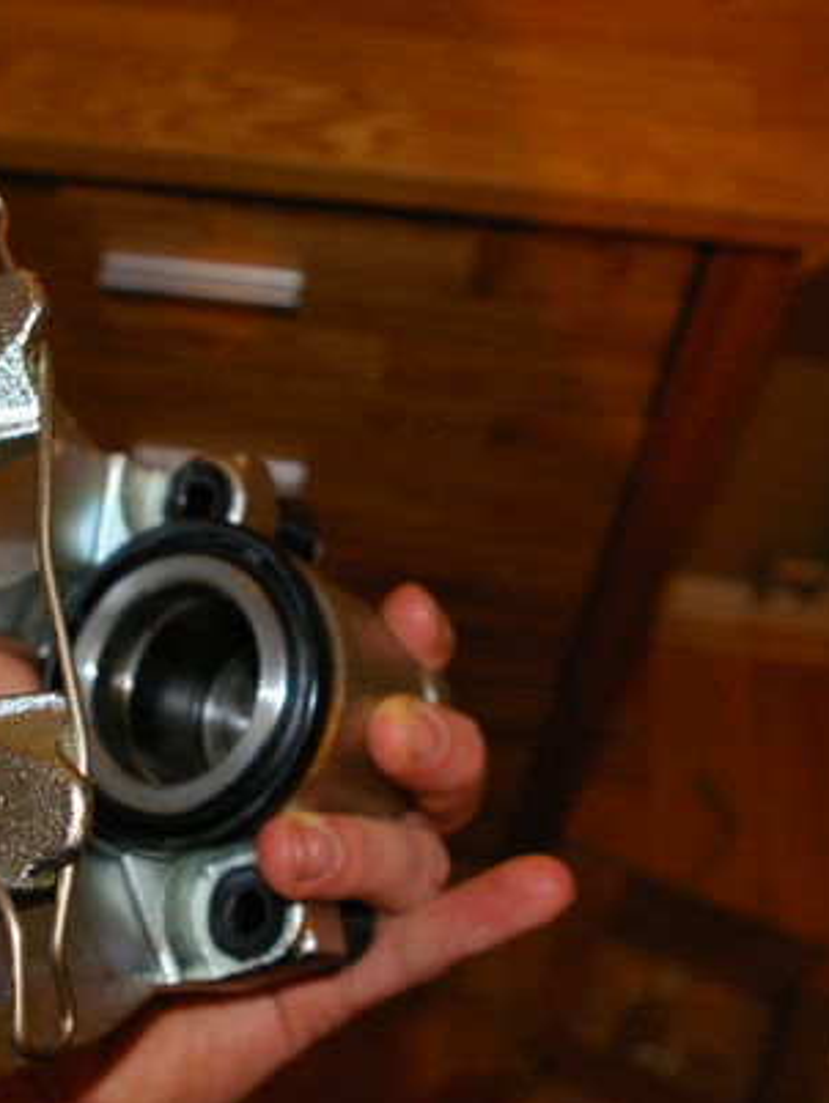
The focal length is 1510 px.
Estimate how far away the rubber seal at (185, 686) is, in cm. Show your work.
Opposite edges: (198, 521), (198, 847)
Actual size ≈ 6.5 cm
Apparent size = 847 - 521 = 326 px
Depth = focal length × actual size / apparent size = 1510 × 6.5 / 326 = 30.1 cm
